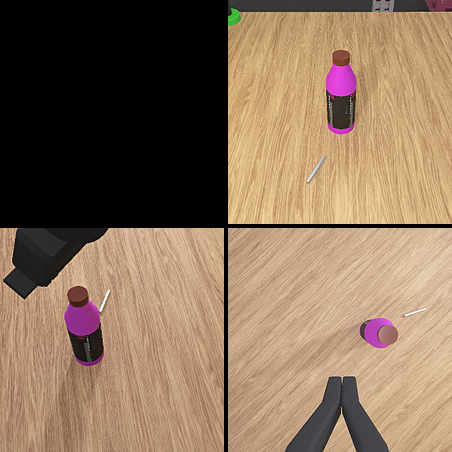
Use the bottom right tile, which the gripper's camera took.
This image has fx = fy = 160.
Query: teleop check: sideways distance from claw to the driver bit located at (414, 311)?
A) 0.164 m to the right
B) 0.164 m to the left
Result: A
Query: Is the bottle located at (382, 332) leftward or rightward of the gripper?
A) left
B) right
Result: B
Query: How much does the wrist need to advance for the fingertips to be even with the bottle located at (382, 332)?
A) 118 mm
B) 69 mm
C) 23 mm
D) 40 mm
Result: A
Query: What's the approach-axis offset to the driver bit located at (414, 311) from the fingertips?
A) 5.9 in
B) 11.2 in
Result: B
